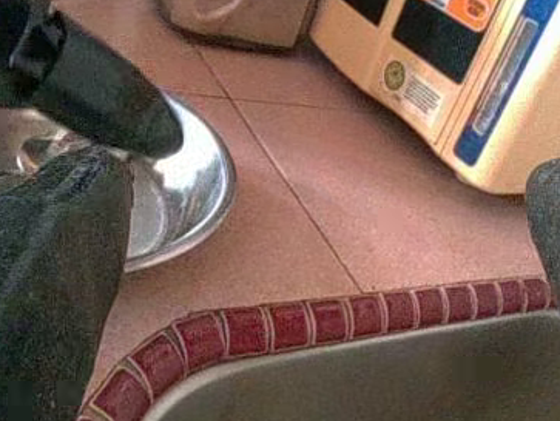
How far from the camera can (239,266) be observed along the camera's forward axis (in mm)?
279

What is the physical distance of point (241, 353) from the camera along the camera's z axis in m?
0.250

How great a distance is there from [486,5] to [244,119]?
0.164 m

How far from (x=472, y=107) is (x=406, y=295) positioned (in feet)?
0.422

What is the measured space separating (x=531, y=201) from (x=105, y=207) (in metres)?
0.068

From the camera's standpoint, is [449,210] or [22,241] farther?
[449,210]

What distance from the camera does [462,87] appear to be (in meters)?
0.361

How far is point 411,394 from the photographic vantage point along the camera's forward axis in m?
0.329

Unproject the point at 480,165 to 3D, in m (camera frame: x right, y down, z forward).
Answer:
(0.118, -0.027, 0.358)

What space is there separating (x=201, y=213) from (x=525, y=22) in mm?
209

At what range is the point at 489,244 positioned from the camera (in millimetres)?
359

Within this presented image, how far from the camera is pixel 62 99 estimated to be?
22.0cm

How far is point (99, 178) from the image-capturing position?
0.286 ft

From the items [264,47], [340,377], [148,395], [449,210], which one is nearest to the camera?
[148,395]

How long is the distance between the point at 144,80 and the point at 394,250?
0.158 metres

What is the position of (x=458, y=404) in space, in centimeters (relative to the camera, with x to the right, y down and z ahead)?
(10.4, 11.2, 36.3)

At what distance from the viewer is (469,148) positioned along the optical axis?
14.24 inches

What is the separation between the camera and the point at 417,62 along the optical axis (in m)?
0.389

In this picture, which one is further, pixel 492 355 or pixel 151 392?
pixel 492 355

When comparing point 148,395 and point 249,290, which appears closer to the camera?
point 148,395

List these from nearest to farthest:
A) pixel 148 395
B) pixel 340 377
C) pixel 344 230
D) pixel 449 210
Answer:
pixel 148 395 → pixel 340 377 → pixel 344 230 → pixel 449 210

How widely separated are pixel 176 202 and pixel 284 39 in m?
0.255

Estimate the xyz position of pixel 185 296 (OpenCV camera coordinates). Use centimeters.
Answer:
(-3.8, 3.4, 25.4)
